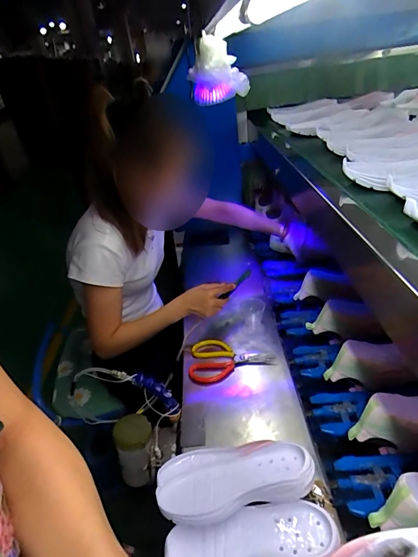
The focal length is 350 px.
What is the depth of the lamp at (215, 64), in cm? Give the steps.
Endpoints: (204, 31), (204, 106)
Actual size ≈ 14.5 cm
Apparent size = 106 - 31 = 75 px
Depth = focal length * actual size / apparent size = 350 * 14.5 / 75 = 67.7 cm
